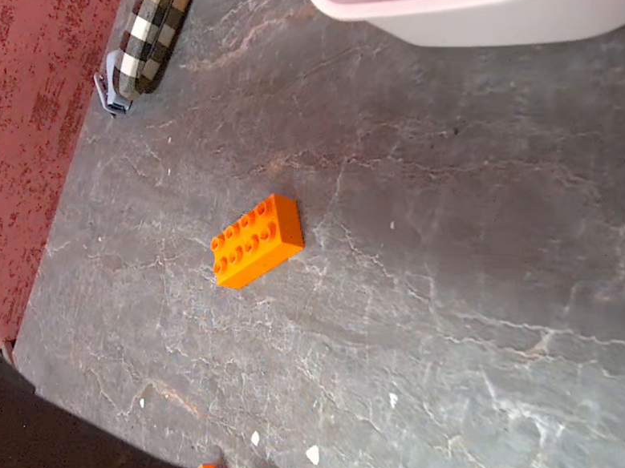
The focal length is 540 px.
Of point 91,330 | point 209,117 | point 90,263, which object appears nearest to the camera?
point 209,117

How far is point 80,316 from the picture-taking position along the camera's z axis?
54.5 centimetres

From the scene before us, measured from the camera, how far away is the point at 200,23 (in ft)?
1.547

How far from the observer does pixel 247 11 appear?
418mm

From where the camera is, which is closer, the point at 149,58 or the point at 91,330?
the point at 149,58

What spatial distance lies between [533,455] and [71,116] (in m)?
0.655

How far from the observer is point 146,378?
0.427m

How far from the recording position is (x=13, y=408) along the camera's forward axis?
0.111 meters

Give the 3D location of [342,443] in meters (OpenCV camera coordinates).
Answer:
(0.013, 0.100, 0.280)

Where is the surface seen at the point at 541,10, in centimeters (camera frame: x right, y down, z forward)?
(7.9, -7.4, 20.2)

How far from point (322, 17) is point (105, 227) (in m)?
0.315

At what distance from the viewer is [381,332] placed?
27.6 centimetres

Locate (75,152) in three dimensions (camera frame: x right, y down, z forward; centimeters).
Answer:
(-29.8, -9.5, 64.3)

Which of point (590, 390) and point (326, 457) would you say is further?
point (326, 457)

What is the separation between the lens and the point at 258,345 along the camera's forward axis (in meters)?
0.340

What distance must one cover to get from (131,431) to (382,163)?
0.968 ft

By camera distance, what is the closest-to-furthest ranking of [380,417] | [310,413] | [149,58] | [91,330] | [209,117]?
[380,417], [310,413], [209,117], [149,58], [91,330]

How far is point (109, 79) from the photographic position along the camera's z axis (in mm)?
530

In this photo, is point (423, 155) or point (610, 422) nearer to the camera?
point (610, 422)

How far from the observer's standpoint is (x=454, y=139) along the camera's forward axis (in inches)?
10.53

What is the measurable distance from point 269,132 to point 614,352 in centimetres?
23.9

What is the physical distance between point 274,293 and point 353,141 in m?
0.099

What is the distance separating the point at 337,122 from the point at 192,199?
154mm
